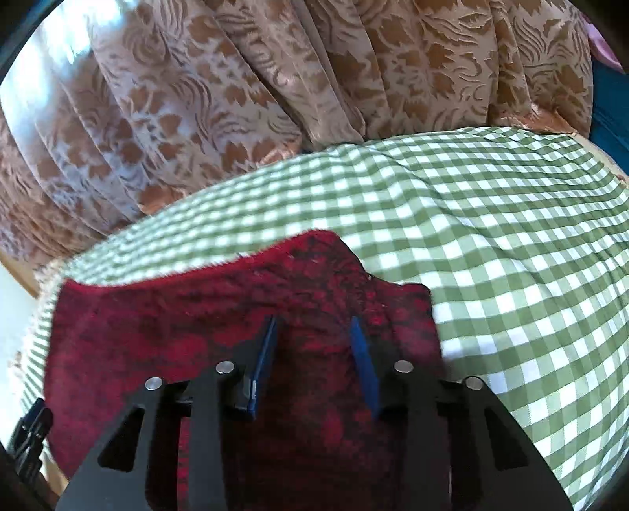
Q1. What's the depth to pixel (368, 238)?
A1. About 0.217m

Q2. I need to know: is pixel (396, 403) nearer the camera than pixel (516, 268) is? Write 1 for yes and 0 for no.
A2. 1

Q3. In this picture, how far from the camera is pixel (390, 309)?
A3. About 0.130m

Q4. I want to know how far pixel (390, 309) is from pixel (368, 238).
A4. About 0.100m

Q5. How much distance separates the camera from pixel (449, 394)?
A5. About 0.061m

